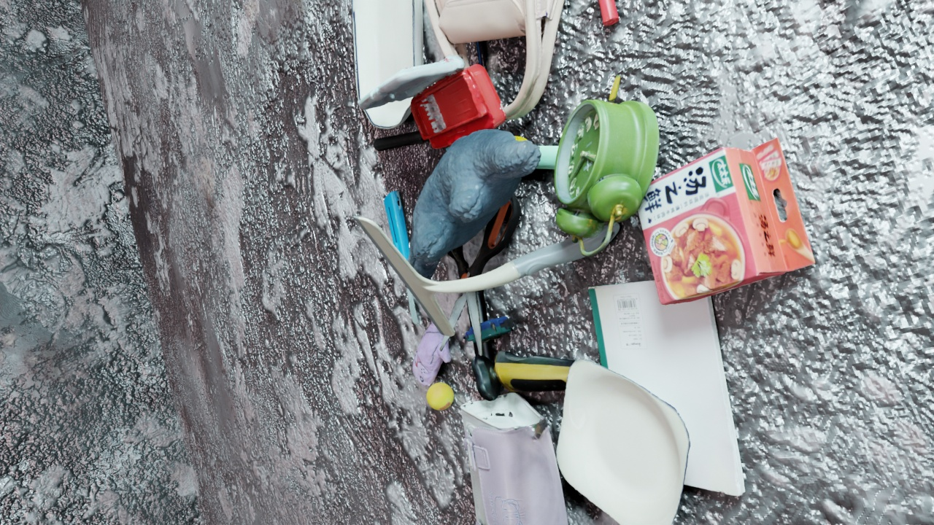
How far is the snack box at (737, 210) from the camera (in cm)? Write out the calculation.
Opposite edges: (645, 245), (797, 199)
Actual span across the line of sight ≈ 13.7 cm
Apparent span = sqrt((797 - 645)^2 + (245 - 199)^2) = 159 px
Focal length ≈ 670 px
Distance = focal length * actual span / apparent span = 670 * 13.7 / 159 = 57.7 cm
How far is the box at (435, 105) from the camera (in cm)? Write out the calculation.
Opposite edges: (374, 147), (496, 90)
Actual span across the line of sight ≈ 16.1 cm
Apparent span = sqrt((496 - 374)^2 + (147 - 90)^2) = 135 px
Distance = focal length * actual span / apparent span = 670 * 16.1 / 135 = 79.9 cm
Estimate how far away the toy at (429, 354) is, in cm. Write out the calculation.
Opposite edges: (447, 335), (421, 384)
Actual span across the line of sight ≈ 8.2 cm
Apparent span = sqrt((447 - 421)^2 + (384 - 335)^2) = 55 px
Distance = focal length * actual span / apparent span = 670 * 8.2 / 55 = 99.9 cm
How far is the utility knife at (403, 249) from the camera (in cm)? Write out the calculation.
Opposite edges: (389, 191), (419, 325)
Actual span across the line of sight ≈ 21.1 cm
Apparent span = sqrt((419 - 389)^2 + (325 - 191)^2) = 137 px
Distance = focal length * actual span / apparent span = 670 * 21.1 / 137 = 103.2 cm
